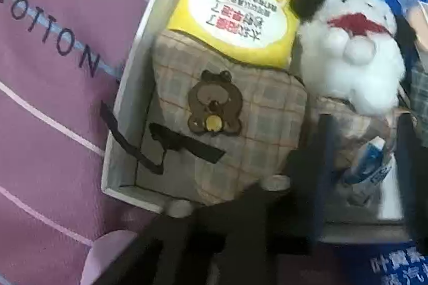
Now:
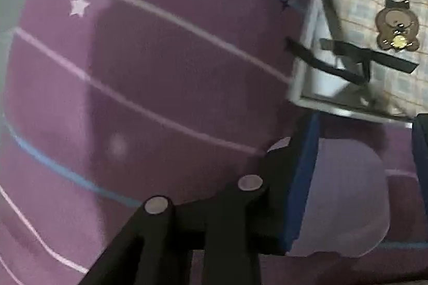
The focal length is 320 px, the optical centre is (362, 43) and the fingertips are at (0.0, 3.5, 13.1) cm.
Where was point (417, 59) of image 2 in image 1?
[239, 146]
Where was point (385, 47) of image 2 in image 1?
[196, 130]
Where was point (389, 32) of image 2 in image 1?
[201, 111]
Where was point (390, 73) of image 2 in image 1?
[202, 164]
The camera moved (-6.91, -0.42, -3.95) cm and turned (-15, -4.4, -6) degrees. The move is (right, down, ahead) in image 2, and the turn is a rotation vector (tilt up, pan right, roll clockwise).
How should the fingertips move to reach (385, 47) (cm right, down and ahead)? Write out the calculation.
Same point in image 1: (196, 130)
Lens distortion: too large to triangulate
Depth by eye ≈ 15.8 cm
Right of the camera = (x − centre x) × depth / focal length = (385 − 362) × 15.8 / 320 = 1.1 cm
Down from the camera = (y − centre y) × depth / focal length = (47 − 43) × 15.8 / 320 = 0.2 cm
From the fingertips = (right, down, depth) − fingertips = (1.1, 0.2, 15.8) − (0.0, 3.5, 13.1) = (1.1, -3.3, 2.7) cm
Between the fingers? no
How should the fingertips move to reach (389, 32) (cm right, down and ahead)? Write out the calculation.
Same point in image 1: (201, 111)
Lens distortion: too large to triangulate
Depth by eye ≈ 16.0 cm
Right of the camera = (x − centre x) × depth / focal length = (389 − 362) × 16.0 / 320 = 1.4 cm
Down from the camera = (y − centre y) × depth / focal length = (32 − 43) × 16.0 / 320 = -0.6 cm
From the fingertips = (right, down, depth) − fingertips = (1.4, -0.6, 16.0) − (0.0, 3.5, 13.1) = (1.4, -4.1, 2.9) cm
Between the fingers? no
